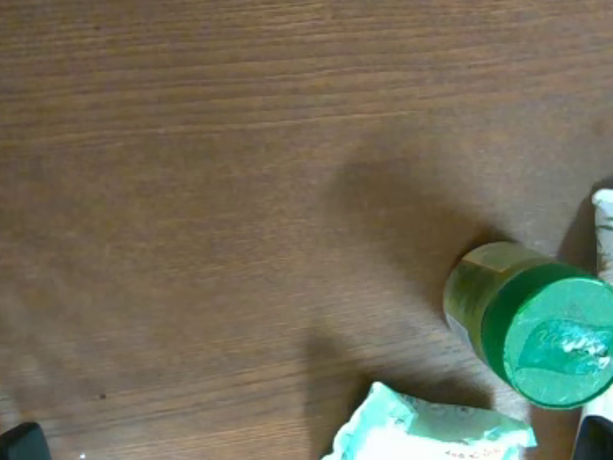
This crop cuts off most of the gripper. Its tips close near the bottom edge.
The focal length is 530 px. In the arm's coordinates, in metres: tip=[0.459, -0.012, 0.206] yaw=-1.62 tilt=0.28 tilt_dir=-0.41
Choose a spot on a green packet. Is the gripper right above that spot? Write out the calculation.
Green packet: pixel (429, 451)
Where the gripper would land: (276, 250)
Error right in the image ≈ 0.086 m
Error up in the image ≈ -0.110 m
Image right, in the arm's axes = (cos(yaw), sin(yaw)) = (cos(-1.62), sin(-1.62)) = (-0.049, -0.999)
Image up, in the arm's axes = (-sin(yaw), cos(yaw)) = (0.999, -0.049)
Move = error right * image right + error up * image up = 0.086 * (-0.049, -0.999) + (-0.110) * (0.999, -0.049) = (-0.114, -0.081) m
New position = tip + move = (0.459, -0.012) + (-0.114, -0.081) = (0.345, -0.093) m
Distance to move = sqrt((-0.114)^2 + (-0.081)^2) = 0.140 m
Lined up (within 0.02 m)? 0.140 >= 0.02, so no
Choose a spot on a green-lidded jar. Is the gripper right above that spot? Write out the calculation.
Green-lidded jar: pixel (540, 318)
Where the gripper would land: (276, 250)
Error right in the image ≈ 0.116 m
Error up in the image ≈ -0.017 m
Image right, in the arm's axes = (cos(yaw), sin(yaw)) = (cos(-1.62), sin(-1.62)) = (-0.049, -0.999)
Image up, in the arm's axes = (-sin(yaw), cos(yaw)) = (0.999, -0.049)
Move = error right * image right + error up * image up = 0.116 * (-0.049, -0.999) + (-0.017) * (0.999, -0.049) = (-0.023, -0.115) m
New position = tip + move = (0.459, -0.012) + (-0.023, -0.115) = (0.436, -0.127) m
Distance to move = sqrt((-0.023)^2 + (-0.115)^2) = 0.117 m
Lined up (within 0.02 m)? 0.117 >= 0.02, so no
